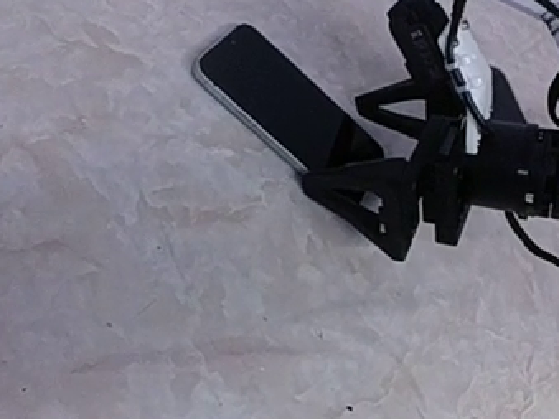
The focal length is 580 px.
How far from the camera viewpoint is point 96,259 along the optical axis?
289mm

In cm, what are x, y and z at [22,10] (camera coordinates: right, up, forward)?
(-16.4, 12.2, 32.8)

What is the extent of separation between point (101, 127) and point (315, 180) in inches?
5.40

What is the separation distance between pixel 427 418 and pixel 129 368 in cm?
19.2

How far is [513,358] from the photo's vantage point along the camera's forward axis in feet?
1.36

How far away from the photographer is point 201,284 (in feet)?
1.03

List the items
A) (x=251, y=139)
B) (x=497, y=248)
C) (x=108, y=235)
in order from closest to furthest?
1. (x=108, y=235)
2. (x=251, y=139)
3. (x=497, y=248)

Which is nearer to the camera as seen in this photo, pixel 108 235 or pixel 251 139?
pixel 108 235

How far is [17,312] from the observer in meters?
0.26

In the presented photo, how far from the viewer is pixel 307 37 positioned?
457 millimetres

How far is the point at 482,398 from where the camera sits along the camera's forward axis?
37.9cm

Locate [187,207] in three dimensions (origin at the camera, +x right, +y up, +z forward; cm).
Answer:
(-5.3, 0.2, 33.1)

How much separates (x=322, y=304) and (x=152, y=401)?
0.12 metres

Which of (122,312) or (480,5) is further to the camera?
(480,5)

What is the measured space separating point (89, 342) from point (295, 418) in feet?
0.39

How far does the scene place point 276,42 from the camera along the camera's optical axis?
436 mm

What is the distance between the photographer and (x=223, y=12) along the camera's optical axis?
0.42m

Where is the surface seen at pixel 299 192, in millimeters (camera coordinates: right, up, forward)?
(13, 11, 380)

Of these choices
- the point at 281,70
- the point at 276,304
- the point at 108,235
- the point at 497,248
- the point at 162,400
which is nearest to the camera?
the point at 162,400

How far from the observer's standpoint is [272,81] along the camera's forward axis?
0.40 meters

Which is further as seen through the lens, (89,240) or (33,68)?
(33,68)

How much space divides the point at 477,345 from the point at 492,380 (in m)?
0.03
